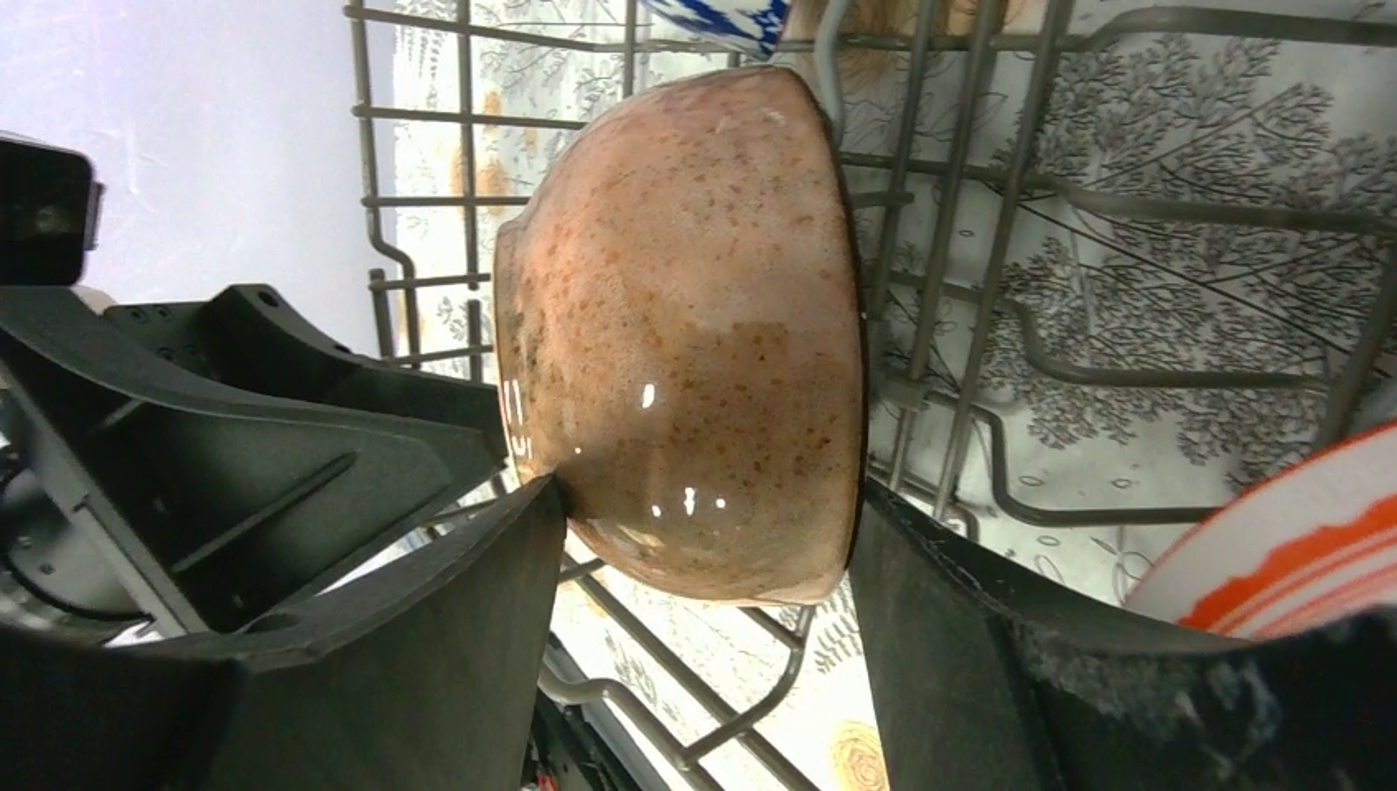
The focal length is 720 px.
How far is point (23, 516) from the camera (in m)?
0.195
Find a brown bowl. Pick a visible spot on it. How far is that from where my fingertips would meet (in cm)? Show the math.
Where the fingertips would meet: pixel (701, 491), depth ≈ 14.9 cm
Brown bowl: pixel (681, 330), depth ≈ 12.1 cm
Forward = object depth - fingertip depth = 12.1 - 14.9 = -2.8 cm
Right of the fingertips ≈ -0.3 cm
Down from the fingertips ≈ -3.1 cm
Straight-line distance = √(forward² + right² + down²) = √((-2.8)² + (-0.3)² + (-3.1)²) = 4.2 cm
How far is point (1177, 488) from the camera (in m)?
0.153
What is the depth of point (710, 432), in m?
0.124
